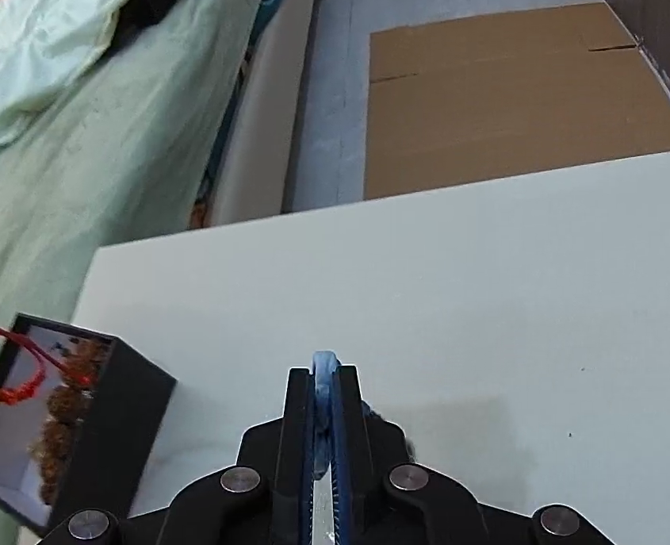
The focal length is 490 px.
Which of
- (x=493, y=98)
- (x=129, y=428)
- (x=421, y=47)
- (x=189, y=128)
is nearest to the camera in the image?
(x=129, y=428)

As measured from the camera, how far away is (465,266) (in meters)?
0.26

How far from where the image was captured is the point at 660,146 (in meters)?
0.76

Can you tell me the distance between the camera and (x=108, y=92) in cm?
55.9

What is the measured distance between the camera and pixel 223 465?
24.1cm

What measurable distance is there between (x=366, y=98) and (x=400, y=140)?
0.593 ft

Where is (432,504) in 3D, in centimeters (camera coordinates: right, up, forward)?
(1.7, -3.9, 7.4)

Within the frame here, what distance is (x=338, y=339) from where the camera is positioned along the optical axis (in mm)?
261

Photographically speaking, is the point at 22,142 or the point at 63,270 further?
the point at 22,142

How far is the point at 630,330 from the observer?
20.8cm

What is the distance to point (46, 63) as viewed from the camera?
59.4 cm

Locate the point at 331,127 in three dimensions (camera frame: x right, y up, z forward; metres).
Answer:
(-0.006, 0.327, 1.072)

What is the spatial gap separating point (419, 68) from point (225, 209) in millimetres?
709

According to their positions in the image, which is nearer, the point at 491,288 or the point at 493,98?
the point at 491,288

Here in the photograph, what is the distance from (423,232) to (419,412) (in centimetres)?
10.7

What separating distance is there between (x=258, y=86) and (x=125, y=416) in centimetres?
66.7

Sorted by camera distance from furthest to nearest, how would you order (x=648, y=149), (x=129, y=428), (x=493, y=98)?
(x=493, y=98) > (x=648, y=149) > (x=129, y=428)

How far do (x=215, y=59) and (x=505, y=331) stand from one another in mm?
580

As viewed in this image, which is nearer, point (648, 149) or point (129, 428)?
point (129, 428)

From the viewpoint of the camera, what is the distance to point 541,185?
27.0 cm

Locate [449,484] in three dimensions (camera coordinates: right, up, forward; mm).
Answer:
(21, -38, 79)

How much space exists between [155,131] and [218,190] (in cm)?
14.9

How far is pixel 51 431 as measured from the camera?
20.2 cm
